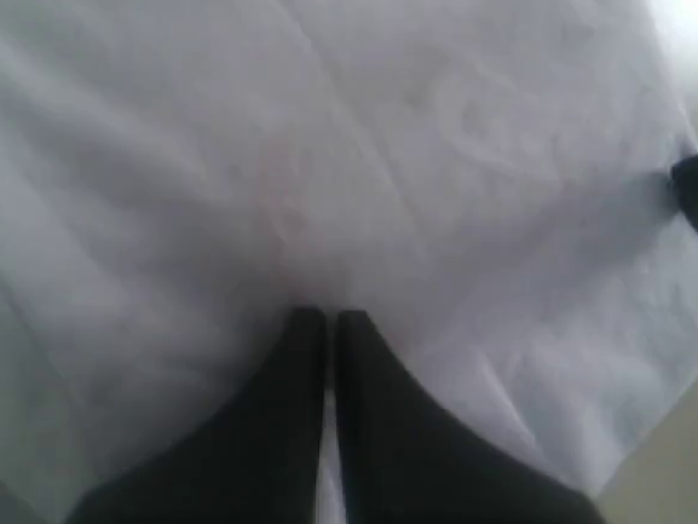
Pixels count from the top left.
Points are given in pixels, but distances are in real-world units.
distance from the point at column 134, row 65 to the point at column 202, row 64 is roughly 1.4 cm
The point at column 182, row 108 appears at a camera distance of 11.9 cm.
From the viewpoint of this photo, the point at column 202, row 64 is 12.1 cm away.
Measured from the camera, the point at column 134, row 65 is 11.4 cm away.
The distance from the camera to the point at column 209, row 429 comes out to 8.3 cm.
